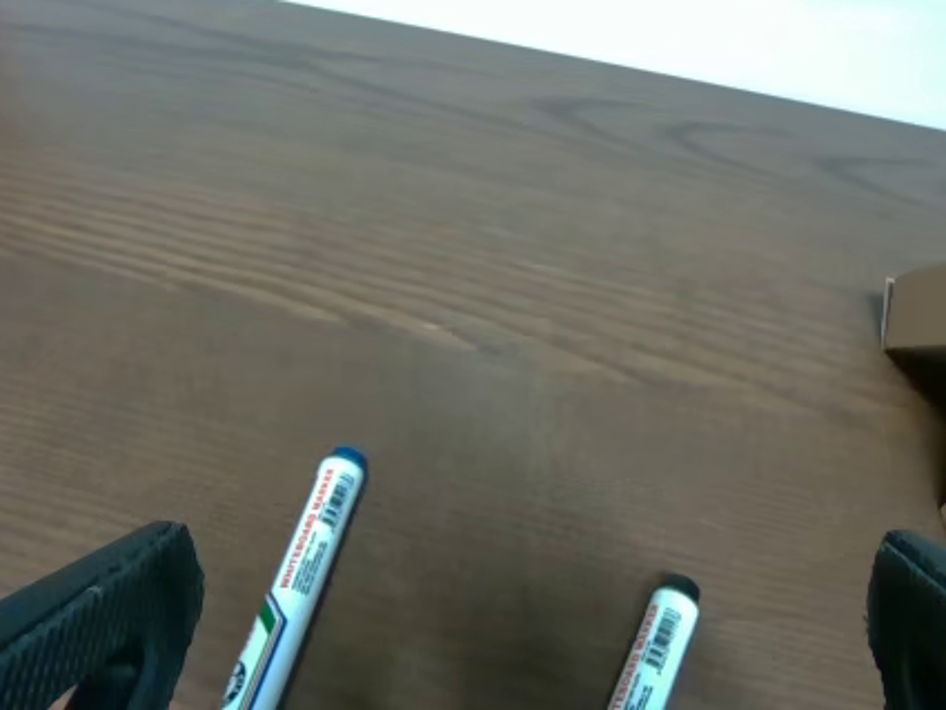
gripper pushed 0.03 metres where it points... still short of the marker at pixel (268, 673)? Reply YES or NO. YES
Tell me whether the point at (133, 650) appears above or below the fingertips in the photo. below
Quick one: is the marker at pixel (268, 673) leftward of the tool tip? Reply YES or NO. YES
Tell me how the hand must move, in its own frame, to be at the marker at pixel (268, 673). 0.074 metres to the left, then 0.110 metres down, then 0.067 metres forward
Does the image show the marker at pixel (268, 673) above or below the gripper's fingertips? below
